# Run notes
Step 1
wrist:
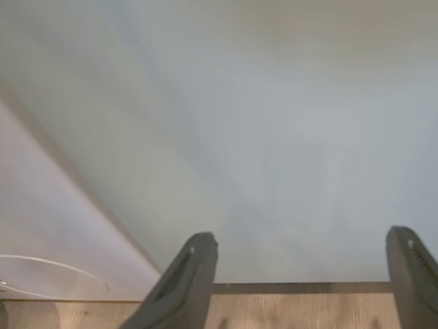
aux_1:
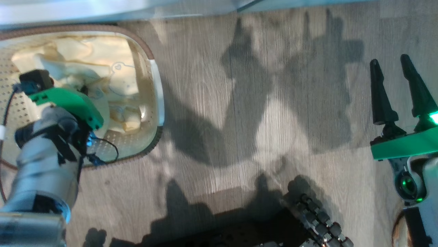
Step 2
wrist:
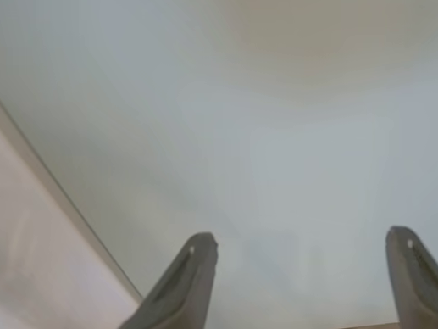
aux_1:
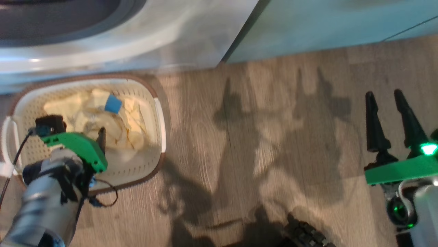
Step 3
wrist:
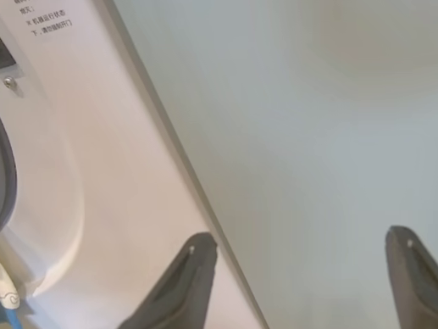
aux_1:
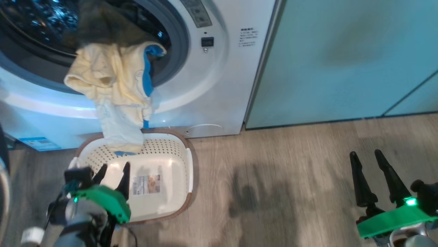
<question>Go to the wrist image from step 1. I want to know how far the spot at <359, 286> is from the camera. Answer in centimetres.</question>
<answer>The camera is 41.7 centimetres from the spot at <359, 286>.</answer>
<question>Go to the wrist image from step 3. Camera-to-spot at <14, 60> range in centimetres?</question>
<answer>That's 33.4 centimetres.</answer>
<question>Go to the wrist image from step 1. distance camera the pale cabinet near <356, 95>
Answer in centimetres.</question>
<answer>The pale cabinet near <356, 95> sits about 17.1 centimetres away.</answer>
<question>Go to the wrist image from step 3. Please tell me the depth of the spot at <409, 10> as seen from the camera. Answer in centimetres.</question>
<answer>About 23.8 centimetres from the camera.</answer>
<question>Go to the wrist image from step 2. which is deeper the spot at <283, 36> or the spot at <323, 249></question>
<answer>The spot at <323, 249> is more distant.</answer>
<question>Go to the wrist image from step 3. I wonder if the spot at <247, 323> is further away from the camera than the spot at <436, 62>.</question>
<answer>Yes</answer>
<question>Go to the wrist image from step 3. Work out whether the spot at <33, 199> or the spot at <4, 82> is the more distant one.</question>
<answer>I'd go with the spot at <33, 199>.</answer>
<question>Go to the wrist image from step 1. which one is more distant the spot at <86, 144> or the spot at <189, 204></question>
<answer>the spot at <189, 204></answer>
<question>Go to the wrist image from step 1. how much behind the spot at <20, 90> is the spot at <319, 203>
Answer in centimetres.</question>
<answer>4.3 centimetres.</answer>
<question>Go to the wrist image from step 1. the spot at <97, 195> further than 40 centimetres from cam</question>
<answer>No</answer>
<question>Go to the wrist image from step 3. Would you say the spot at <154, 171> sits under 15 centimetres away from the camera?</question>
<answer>No</answer>
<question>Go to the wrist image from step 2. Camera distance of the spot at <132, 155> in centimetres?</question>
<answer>Roughly 25.5 centimetres from the viewpoint.</answer>
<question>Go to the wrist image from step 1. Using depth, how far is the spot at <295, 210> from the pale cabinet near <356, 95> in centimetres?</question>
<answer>~10.1 centimetres</answer>
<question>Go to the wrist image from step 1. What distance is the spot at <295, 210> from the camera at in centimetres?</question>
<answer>About 25.3 centimetres from the camera.</answer>
